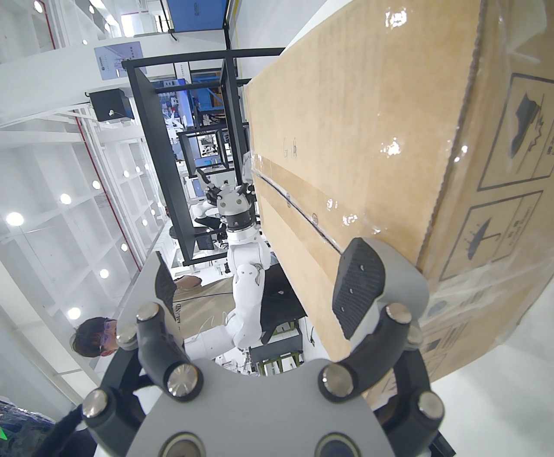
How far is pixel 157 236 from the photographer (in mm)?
5197

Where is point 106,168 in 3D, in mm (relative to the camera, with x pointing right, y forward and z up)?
(-3097, 3825, 1178)

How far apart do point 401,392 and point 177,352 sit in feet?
0.24

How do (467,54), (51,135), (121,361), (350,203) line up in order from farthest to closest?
(51,135)
(350,203)
(121,361)
(467,54)

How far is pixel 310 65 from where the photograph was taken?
0.372 ft

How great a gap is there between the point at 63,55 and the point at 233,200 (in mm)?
4299

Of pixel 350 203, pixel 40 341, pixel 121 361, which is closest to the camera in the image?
pixel 121 361

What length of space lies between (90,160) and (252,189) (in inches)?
190.96

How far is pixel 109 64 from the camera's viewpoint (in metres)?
2.81

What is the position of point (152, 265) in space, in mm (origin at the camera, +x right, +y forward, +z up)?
(-57, 101, -17)

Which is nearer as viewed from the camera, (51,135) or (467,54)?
(467,54)

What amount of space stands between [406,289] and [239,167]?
1.11 m

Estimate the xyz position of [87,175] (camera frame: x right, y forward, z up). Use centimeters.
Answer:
(-334.8, 367.6, 101.1)

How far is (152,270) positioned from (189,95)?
3.92 meters

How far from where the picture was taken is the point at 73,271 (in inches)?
118.95

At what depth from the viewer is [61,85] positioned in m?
2.67

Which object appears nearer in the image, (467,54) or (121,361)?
(467,54)

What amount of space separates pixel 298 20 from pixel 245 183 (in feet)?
5.39

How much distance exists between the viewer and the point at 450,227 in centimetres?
6.8

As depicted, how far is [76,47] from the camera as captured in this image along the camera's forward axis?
102.63 inches

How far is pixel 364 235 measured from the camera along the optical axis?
0.336ft

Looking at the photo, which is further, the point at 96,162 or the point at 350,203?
the point at 96,162

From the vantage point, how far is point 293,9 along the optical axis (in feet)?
4.45
